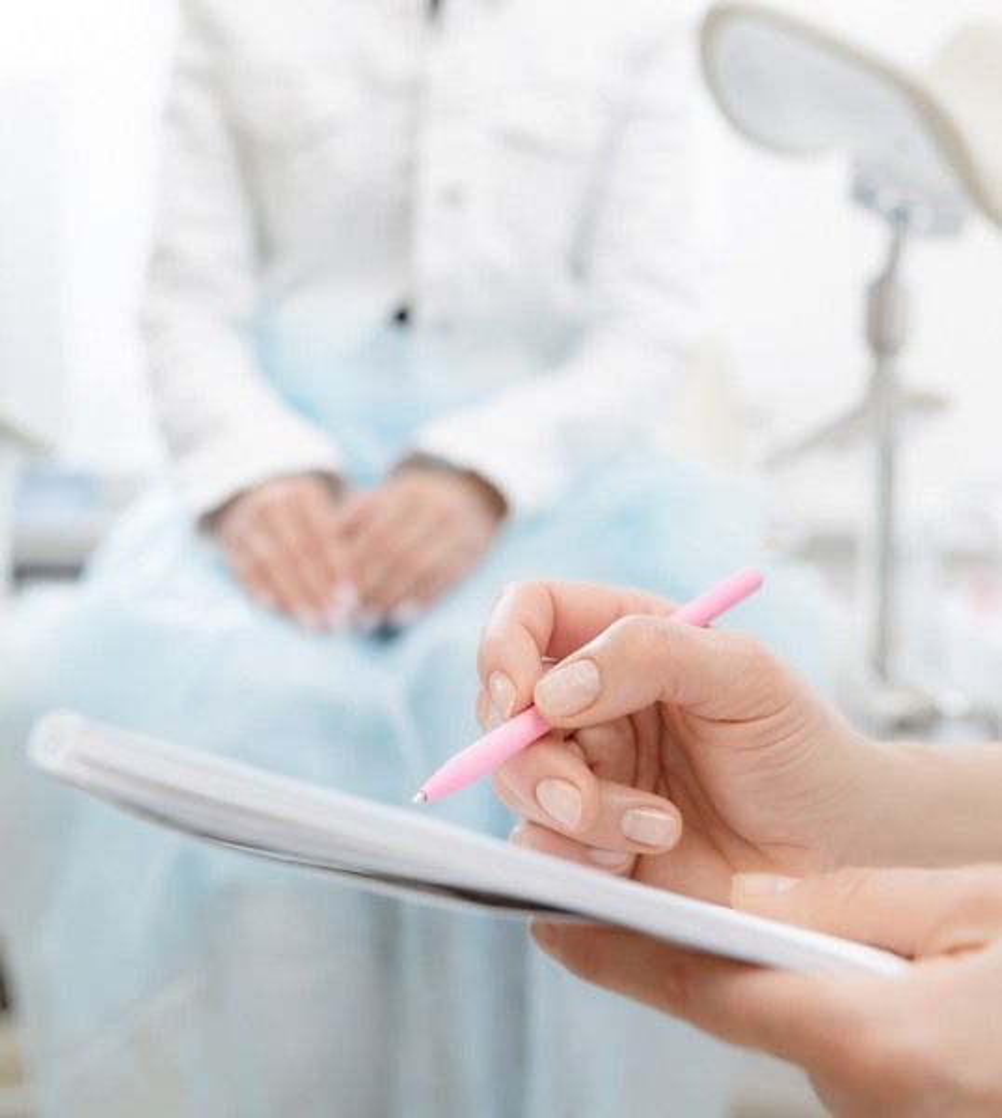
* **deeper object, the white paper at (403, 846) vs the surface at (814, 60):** the surface at (814, 60)
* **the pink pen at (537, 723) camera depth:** 765 mm
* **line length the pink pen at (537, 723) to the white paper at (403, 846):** 96 mm
